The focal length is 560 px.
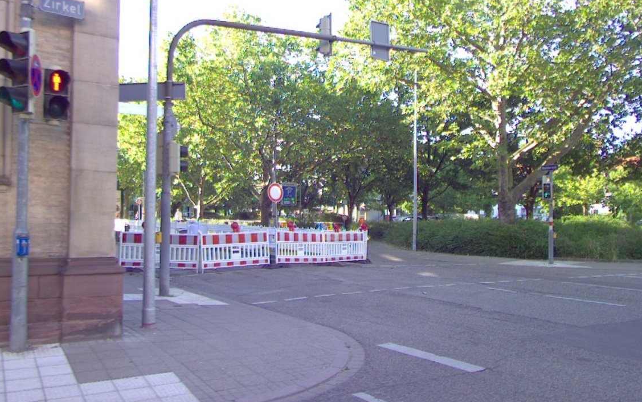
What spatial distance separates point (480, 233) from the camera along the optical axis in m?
24.4

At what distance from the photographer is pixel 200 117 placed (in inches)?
1485

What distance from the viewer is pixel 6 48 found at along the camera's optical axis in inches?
223

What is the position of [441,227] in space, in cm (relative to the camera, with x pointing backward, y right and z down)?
(-2627, 547, 118)

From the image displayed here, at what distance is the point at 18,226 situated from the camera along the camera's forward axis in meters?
5.80

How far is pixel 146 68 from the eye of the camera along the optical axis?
7.26m

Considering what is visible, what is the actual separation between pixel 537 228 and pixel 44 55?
21278 mm

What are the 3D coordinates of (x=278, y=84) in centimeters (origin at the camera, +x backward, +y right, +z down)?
(-3330, -261, -664)

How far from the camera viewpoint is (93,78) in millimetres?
6426

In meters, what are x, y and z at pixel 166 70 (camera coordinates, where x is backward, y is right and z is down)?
(-10.77, -3.04, -2.46)

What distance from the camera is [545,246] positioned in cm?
2160

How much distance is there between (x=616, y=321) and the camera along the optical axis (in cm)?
850

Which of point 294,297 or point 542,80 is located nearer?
point 294,297

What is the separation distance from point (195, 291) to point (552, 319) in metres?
6.34

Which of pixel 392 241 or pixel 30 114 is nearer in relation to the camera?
pixel 30 114

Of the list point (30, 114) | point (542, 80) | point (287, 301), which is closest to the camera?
point (30, 114)

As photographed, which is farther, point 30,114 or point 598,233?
point 598,233

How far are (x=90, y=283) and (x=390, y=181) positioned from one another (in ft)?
152

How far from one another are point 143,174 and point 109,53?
1.55 m

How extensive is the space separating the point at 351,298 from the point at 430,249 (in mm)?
15870

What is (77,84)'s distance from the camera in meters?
6.35

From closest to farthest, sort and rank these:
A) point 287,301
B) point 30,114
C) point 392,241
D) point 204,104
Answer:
point 30,114 → point 287,301 → point 392,241 → point 204,104

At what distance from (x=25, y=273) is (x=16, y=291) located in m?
0.29
